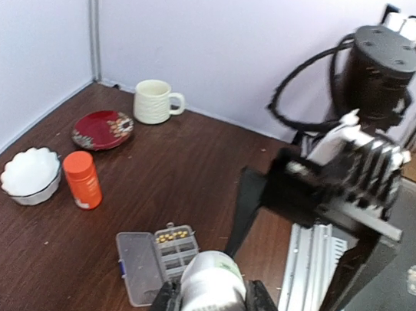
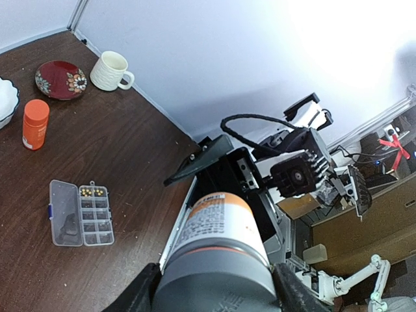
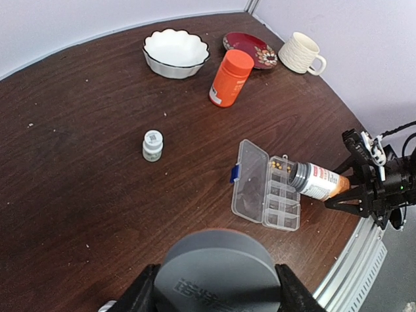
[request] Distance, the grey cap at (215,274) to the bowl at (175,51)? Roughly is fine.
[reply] 48cm
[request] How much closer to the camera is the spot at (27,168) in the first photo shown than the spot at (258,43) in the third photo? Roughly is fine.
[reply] 10cm
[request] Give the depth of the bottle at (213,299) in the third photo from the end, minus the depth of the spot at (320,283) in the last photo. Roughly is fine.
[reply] -23cm
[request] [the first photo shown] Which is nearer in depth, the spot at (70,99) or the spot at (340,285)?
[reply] the spot at (340,285)
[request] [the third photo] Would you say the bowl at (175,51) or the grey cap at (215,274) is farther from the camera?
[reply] the bowl
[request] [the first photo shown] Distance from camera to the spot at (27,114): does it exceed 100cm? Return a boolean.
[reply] false
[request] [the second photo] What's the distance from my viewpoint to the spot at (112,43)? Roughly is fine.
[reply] 66cm
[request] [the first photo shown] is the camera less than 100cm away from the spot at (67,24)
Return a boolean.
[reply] true
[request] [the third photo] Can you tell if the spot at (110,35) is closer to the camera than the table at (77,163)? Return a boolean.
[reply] false
